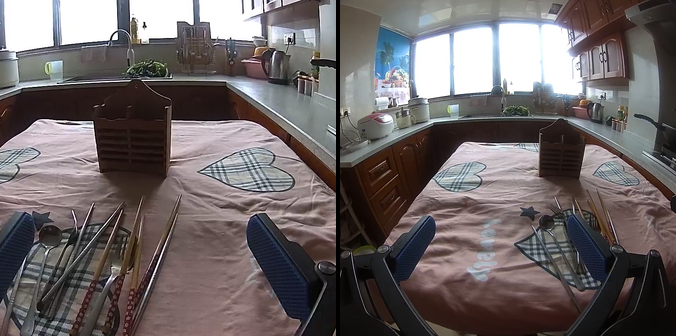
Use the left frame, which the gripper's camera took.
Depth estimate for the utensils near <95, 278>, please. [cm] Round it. 26cm
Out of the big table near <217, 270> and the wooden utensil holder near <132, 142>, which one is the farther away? the wooden utensil holder
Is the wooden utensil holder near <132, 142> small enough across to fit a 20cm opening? yes
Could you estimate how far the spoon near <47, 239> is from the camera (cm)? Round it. 33cm
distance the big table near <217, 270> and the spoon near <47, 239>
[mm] 234mm
